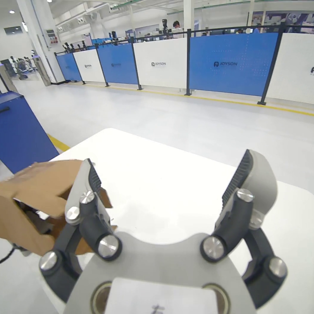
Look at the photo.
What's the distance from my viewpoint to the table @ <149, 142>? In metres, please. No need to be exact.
0.72
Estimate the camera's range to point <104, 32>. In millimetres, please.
4913
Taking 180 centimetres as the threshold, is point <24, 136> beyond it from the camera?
No.
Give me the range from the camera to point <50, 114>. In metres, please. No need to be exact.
3.23
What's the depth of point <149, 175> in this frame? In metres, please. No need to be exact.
0.55
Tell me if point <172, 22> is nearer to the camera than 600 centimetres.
Yes.
